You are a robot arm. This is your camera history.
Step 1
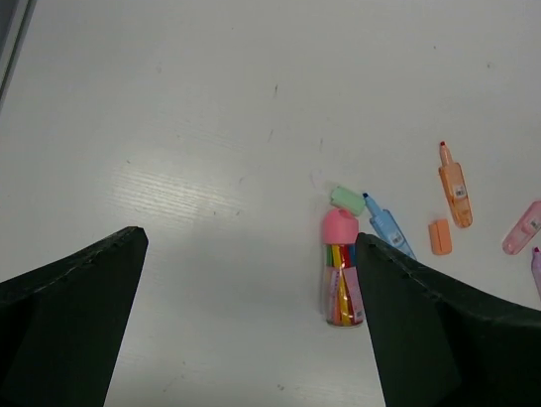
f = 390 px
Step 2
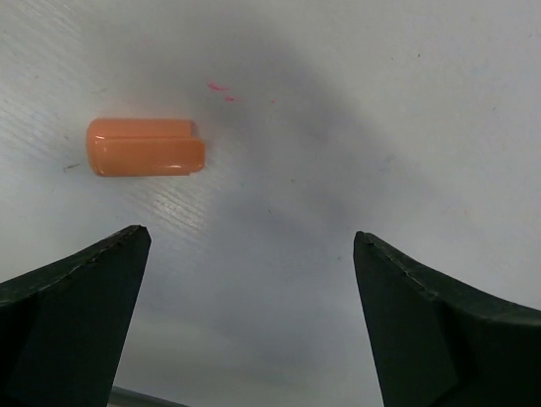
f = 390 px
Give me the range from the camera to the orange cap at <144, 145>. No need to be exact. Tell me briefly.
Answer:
About 15 cm from the camera.
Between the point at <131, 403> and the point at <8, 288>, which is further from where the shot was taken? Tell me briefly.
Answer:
The point at <131, 403>, by depth.
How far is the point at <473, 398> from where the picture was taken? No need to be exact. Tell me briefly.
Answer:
Around 7 cm.
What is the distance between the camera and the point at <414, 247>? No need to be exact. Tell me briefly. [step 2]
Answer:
Depth: 24 cm.
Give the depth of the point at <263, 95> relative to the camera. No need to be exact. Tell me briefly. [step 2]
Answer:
About 17 cm from the camera.
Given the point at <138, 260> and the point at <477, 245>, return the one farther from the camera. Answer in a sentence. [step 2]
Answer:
The point at <477, 245> is the farther one.
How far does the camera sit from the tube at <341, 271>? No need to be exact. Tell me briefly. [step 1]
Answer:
Maybe 44 cm.
